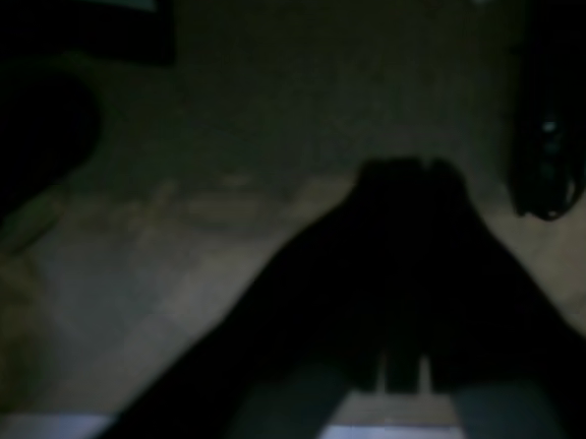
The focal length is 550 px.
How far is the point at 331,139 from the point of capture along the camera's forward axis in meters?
0.69

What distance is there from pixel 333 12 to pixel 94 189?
1.407 ft

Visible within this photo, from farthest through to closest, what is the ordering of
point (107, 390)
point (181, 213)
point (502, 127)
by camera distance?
point (107, 390) → point (181, 213) → point (502, 127)

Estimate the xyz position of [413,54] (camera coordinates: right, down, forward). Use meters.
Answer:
(0.135, -0.184, 0.605)

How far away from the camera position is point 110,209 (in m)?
0.85

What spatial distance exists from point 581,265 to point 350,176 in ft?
1.21

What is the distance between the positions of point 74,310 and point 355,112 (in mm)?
615

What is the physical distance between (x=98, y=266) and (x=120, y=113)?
285 millimetres

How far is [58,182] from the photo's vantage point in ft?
2.75

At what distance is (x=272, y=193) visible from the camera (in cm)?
76.4

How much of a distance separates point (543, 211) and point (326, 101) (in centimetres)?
29.4

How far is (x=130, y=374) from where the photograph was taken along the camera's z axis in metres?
1.08

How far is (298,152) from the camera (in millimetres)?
715

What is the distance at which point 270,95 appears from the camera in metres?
0.68

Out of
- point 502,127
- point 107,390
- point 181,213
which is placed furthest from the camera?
point 107,390

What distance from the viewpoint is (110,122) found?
0.76 meters

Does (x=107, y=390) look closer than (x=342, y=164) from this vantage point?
No

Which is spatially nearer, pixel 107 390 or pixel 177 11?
pixel 177 11

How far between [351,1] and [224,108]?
0.677ft

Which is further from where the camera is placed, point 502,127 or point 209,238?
point 209,238

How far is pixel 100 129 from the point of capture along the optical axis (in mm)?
766

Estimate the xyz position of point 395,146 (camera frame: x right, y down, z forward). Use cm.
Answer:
(12.8, -9.1, 67.9)

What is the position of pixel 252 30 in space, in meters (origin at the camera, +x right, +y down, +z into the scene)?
(-0.041, -0.209, 0.635)
